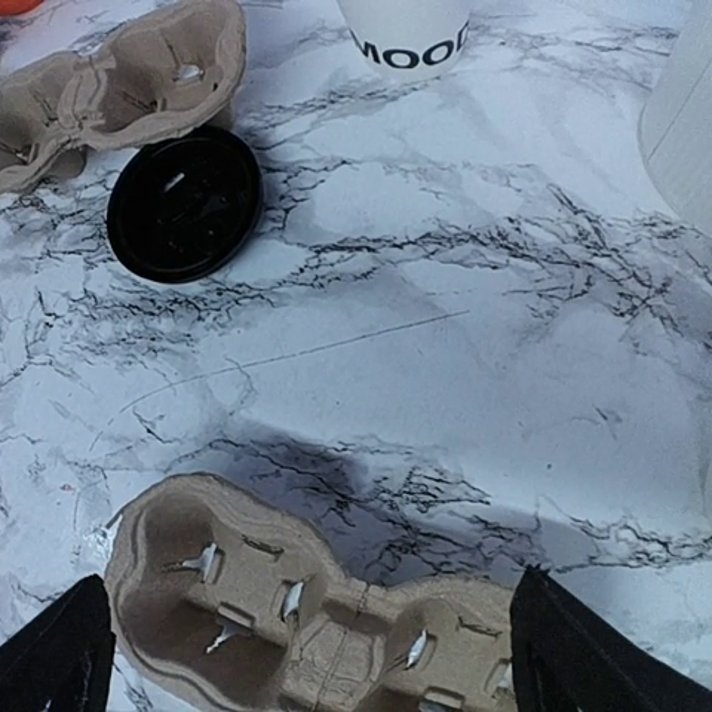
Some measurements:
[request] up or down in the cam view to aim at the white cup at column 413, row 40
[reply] up
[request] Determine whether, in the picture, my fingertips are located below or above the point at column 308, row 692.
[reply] above
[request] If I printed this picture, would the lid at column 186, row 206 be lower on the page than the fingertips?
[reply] no
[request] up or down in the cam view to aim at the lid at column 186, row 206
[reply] up
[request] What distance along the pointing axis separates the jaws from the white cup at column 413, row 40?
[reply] 0.205 m
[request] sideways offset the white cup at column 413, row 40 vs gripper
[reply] right 0.053 m
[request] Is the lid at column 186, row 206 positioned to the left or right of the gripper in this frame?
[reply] left
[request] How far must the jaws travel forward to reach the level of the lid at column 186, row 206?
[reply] 0.218 m
